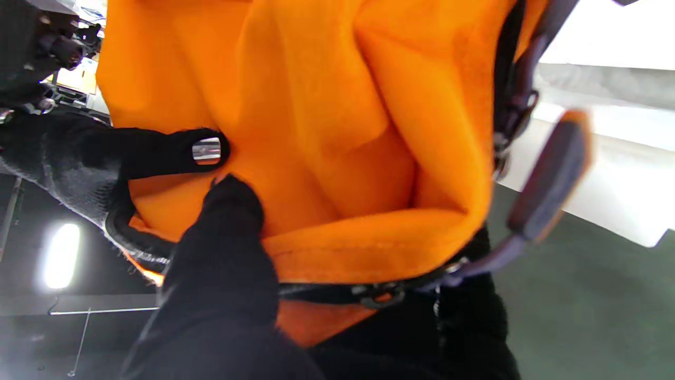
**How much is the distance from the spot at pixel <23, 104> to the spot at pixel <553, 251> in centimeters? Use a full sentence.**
A string stretched from the spot at pixel <23, 104> to the spot at pixel <553, 251> would measure 68.2 cm.

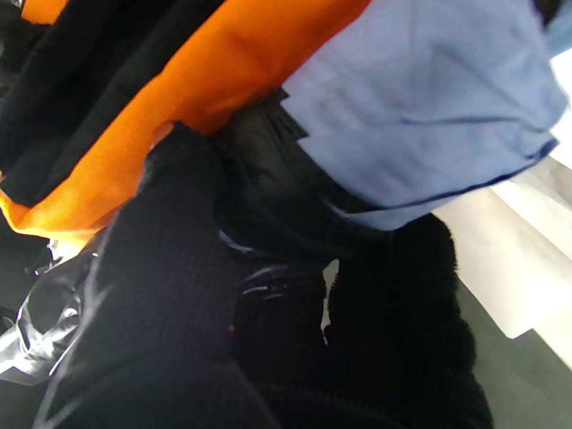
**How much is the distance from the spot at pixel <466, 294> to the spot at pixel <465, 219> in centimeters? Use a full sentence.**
A string stretched from the spot at pixel <466, 294> to the spot at pixel <465, 219> would measure 13.4 cm.

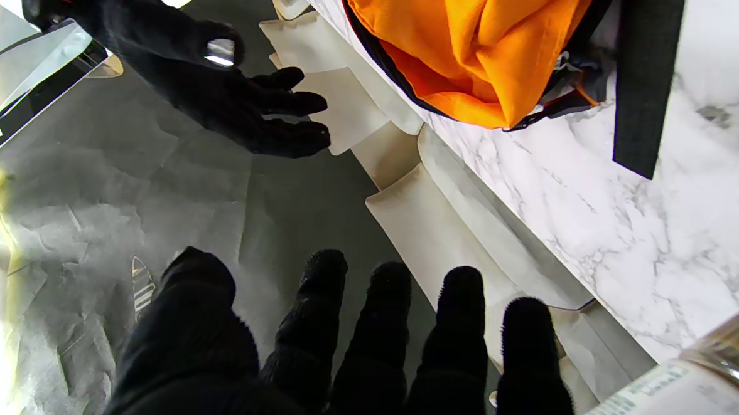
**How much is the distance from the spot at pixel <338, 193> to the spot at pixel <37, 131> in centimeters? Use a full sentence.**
A string stretched from the spot at pixel <338, 193> to the spot at pixel <37, 131> would measure 94.3 cm.

